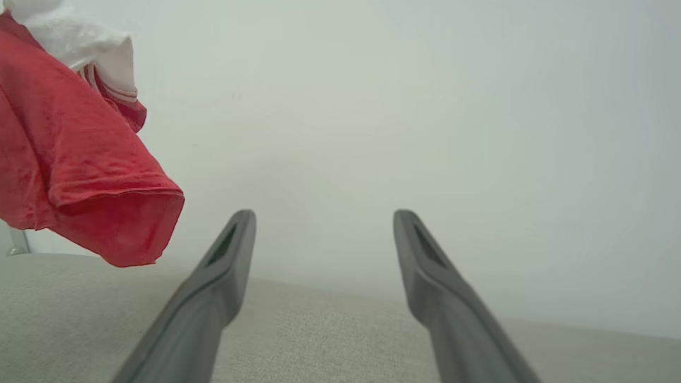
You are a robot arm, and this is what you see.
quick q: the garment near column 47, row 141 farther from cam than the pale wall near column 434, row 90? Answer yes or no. no
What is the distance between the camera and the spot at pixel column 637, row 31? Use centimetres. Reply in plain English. The spot at pixel column 637, row 31 has a depth from the camera of 44.9 cm.
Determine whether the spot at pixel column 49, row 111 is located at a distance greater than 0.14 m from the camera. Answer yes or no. yes
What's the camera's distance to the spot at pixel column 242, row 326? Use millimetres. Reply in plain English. The spot at pixel column 242, row 326 appears at a camera distance of 364 mm.
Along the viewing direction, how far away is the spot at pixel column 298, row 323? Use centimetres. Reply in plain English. The camera sees the spot at pixel column 298, row 323 at a depth of 37.4 cm.
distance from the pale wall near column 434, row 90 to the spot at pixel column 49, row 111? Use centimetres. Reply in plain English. The spot at pixel column 49, row 111 lies at a distance from the pale wall near column 434, row 90 of about 46.5 cm.
